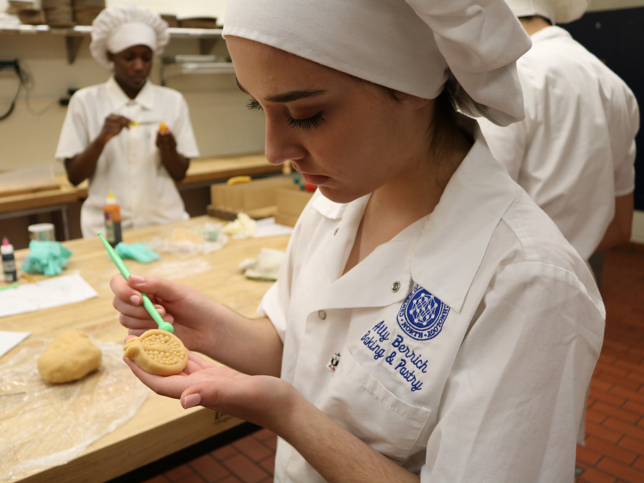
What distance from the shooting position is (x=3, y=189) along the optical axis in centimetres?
381

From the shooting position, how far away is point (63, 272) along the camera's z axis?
88.3 inches

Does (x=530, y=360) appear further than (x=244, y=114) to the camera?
No

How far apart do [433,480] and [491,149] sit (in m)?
1.31

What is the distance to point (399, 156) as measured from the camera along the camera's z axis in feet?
3.16

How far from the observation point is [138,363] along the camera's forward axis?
100 cm

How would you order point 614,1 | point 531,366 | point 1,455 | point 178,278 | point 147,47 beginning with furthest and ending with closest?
point 614,1 → point 147,47 → point 178,278 → point 1,455 → point 531,366

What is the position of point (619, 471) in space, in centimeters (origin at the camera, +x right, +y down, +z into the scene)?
(142, 110, 260)

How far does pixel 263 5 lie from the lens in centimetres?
83

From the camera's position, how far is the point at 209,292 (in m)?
2.07

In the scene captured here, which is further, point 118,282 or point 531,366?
point 118,282

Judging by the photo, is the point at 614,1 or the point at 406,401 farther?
the point at 614,1

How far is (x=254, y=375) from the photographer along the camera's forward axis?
1.22 metres

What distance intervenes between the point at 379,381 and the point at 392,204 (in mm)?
377

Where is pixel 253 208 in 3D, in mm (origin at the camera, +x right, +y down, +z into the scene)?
(-415, -200, 3236)

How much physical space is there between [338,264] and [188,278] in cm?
121

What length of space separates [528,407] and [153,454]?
2.85ft

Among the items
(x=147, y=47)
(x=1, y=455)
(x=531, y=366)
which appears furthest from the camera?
(x=147, y=47)

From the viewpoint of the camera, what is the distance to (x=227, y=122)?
612 centimetres

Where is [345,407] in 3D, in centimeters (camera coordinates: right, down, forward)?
(4, 31, 100)

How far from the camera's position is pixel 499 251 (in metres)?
0.89

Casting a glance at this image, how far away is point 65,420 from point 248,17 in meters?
0.98

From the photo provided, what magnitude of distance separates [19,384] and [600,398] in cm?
306
